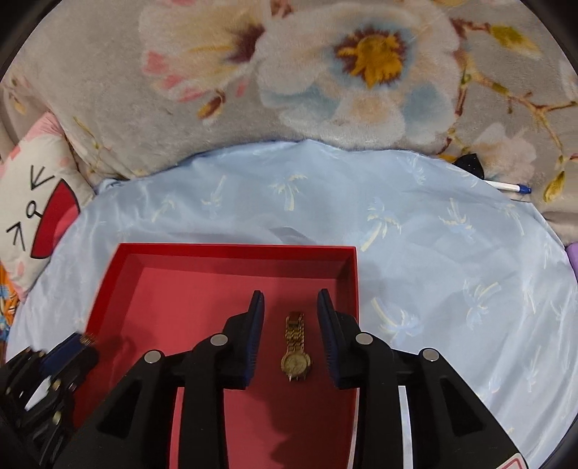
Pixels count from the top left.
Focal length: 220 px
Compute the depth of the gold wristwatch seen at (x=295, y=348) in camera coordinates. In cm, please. 15.7 centimeters
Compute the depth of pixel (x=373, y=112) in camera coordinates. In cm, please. 20.7 centimeters
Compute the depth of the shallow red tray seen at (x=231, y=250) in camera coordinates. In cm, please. 17.2 centimeters
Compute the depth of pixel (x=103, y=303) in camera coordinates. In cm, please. 16.6 centimeters
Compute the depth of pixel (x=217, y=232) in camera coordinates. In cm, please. 22.3 centimeters
